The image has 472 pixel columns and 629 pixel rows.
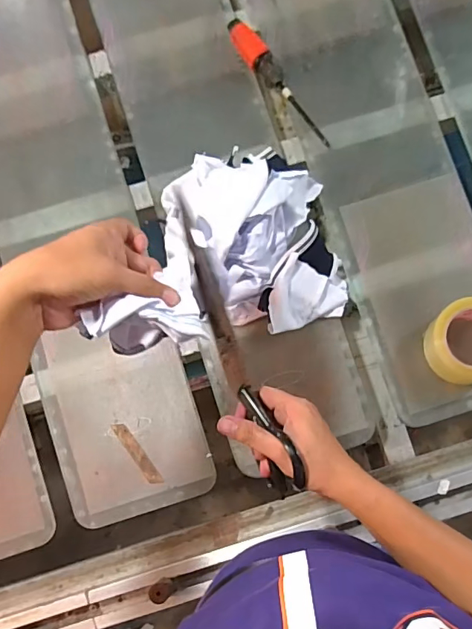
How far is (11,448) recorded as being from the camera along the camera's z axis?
65.8 centimetres

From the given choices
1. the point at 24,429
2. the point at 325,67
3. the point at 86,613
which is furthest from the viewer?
the point at 325,67

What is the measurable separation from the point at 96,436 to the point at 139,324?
29.3 cm

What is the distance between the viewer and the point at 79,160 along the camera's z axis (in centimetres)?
76.1

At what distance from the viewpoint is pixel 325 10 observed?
790 millimetres

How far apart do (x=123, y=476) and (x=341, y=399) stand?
315mm

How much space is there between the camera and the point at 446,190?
67.8 cm

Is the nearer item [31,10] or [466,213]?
[466,213]

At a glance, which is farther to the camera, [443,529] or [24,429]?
[24,429]

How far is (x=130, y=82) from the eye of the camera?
2.573 ft

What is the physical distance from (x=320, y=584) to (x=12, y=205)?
0.668 m

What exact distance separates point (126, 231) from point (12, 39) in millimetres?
520

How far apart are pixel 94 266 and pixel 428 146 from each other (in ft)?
1.755

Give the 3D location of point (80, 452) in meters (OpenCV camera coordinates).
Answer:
(-0.209, 0.193, 0.645)

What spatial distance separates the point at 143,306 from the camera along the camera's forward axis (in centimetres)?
41.3

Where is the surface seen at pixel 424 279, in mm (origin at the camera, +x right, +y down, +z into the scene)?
(259, -42, 649)

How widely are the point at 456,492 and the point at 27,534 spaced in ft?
1.886

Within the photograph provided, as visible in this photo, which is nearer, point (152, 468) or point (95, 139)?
point (152, 468)

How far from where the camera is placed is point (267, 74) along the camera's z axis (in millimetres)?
745

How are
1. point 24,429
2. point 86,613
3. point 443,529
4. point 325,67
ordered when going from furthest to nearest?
point 325,67, point 24,429, point 86,613, point 443,529

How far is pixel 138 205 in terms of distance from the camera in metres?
0.757

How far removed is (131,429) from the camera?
65.0 cm

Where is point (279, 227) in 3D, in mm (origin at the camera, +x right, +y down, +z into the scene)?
(63, -105, 671)
